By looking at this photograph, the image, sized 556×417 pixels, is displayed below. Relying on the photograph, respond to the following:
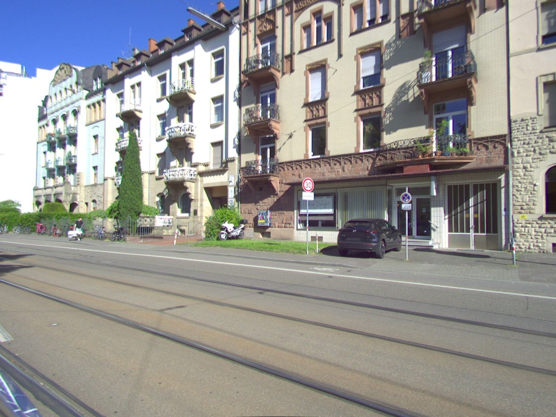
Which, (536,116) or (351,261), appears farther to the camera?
(536,116)

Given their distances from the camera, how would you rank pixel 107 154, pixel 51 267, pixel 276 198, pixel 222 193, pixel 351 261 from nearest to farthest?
pixel 51 267 → pixel 351 261 → pixel 276 198 → pixel 222 193 → pixel 107 154

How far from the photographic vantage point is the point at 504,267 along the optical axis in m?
11.2

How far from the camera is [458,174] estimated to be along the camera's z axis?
16.5 metres

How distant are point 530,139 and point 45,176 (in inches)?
2111

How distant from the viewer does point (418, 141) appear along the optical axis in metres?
16.7

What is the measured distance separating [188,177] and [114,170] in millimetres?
13582

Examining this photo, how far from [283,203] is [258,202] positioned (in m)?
2.05

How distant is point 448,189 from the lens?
17.0 metres

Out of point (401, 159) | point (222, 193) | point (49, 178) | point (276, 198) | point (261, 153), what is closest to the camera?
point (401, 159)

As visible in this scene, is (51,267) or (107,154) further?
(107,154)

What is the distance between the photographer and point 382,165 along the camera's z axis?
60.0 feet

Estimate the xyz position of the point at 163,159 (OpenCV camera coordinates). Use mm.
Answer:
(-10334, -4309, 31324)

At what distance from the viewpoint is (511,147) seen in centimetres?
1523

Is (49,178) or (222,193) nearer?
(222,193)

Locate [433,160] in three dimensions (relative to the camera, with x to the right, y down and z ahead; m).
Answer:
(7.32, -2.18, 16.30)

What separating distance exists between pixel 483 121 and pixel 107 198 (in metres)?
34.3

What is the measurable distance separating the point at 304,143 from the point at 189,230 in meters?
12.0

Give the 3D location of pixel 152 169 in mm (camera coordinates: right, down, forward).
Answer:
(-11577, -3541, 32030)

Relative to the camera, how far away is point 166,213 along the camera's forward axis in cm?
3059

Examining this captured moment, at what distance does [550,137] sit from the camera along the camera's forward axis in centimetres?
1443

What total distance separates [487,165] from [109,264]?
51.4 feet

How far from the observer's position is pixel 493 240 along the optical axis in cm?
1578
